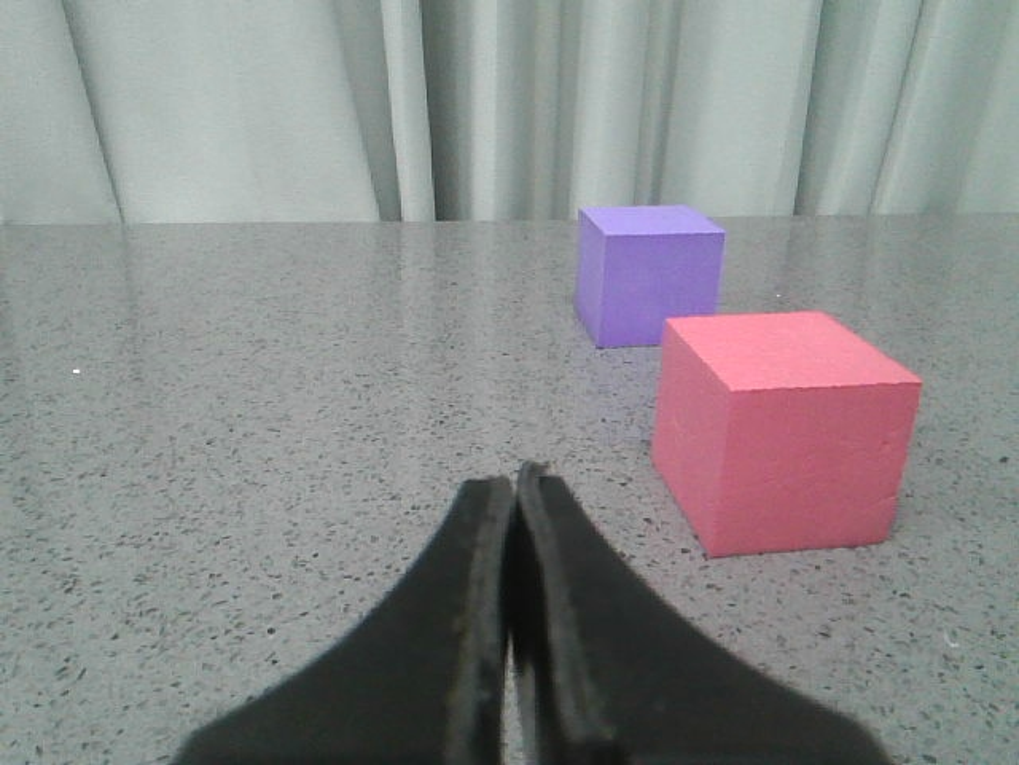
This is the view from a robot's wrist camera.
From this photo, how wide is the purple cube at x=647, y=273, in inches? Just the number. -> 3.1
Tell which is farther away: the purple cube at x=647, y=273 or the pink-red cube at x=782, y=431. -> purple cube
